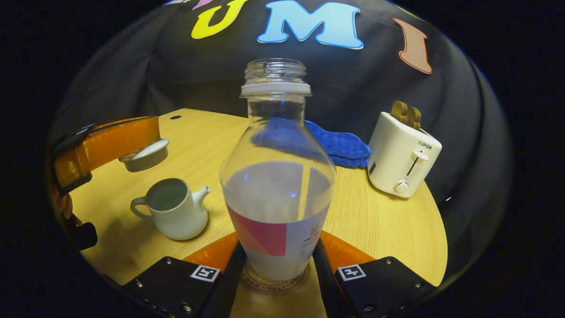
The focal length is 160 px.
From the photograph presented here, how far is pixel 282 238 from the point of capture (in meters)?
0.072

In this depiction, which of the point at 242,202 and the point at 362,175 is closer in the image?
the point at 242,202

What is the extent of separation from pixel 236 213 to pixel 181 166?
29.5 cm

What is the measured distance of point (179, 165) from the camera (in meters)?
0.292

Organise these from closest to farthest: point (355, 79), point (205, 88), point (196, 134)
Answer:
point (355, 79)
point (196, 134)
point (205, 88)

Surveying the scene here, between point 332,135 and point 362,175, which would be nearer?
point 362,175

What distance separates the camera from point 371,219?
21.3cm

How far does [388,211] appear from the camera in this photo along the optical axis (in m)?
0.226

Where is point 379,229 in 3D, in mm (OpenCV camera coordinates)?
(162, 129, 193)

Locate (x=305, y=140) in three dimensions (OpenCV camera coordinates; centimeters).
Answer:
(1.1, -1.0, 7.4)

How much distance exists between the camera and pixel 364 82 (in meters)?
0.356

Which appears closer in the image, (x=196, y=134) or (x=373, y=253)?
(x=373, y=253)

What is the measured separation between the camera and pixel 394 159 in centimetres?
22.9

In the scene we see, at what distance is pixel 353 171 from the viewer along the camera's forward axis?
332 mm

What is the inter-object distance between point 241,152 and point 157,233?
224 millimetres

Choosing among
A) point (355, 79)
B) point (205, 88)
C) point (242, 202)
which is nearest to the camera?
point (242, 202)

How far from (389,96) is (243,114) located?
52.6 cm

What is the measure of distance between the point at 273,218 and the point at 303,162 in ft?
0.106

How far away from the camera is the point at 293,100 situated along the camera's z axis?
0.068 meters

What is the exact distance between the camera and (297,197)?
0.215 feet

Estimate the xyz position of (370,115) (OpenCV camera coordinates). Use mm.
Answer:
(266, -151, 398)

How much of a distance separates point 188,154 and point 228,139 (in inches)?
4.98
